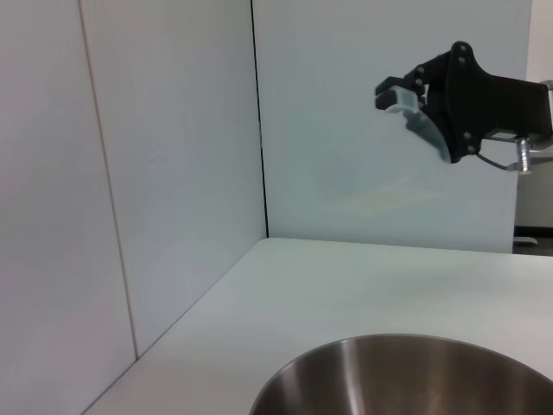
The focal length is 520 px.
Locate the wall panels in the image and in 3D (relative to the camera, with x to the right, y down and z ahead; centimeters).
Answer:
(174, 173), at (-11.3, -4.3, 61.8)

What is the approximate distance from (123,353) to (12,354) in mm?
154

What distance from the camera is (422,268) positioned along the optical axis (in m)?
0.76

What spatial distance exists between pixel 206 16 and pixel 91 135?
10.57 inches

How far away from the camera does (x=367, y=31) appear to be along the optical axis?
0.75 m

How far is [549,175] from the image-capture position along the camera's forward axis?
2.38m

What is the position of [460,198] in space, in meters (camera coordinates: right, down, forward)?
(0.282, -0.017, 0.790)

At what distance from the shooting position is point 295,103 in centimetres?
82.6

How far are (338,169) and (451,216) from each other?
18.6 cm

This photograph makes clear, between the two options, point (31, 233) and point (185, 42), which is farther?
point (185, 42)

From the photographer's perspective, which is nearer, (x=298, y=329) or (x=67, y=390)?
(x=67, y=390)

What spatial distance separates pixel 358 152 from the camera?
0.82m

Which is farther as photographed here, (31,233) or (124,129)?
(124,129)

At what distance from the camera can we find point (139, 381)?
547mm

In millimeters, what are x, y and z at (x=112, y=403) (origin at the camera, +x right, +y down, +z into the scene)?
(-154, 188, 517)

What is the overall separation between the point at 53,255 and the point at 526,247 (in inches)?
94.12

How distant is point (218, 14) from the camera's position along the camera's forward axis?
27.18 inches

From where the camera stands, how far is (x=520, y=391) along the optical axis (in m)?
0.37
